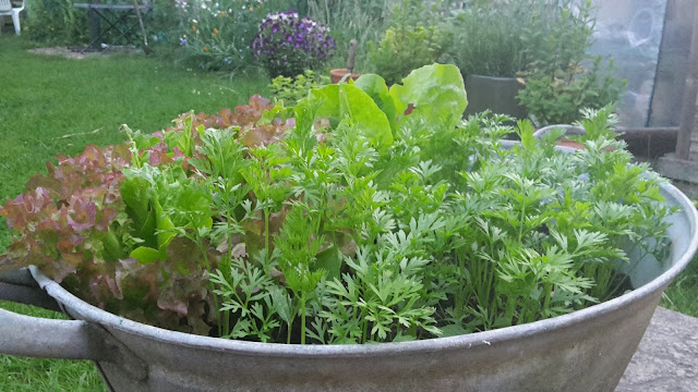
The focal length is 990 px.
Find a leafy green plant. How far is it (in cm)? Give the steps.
Location: (296, 86)
Endpoints: (272, 93), (327, 78)
Apparent size = sqrt((327 - 272)^2 + (93 - 78)^2) = 57 px
Real size: about 29.1 cm
Distance = focal length * real size / apparent size = 990 * 29.1 / 57 = 505.4 cm
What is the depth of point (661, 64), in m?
4.87
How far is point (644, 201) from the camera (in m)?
2.54
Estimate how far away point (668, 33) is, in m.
4.78
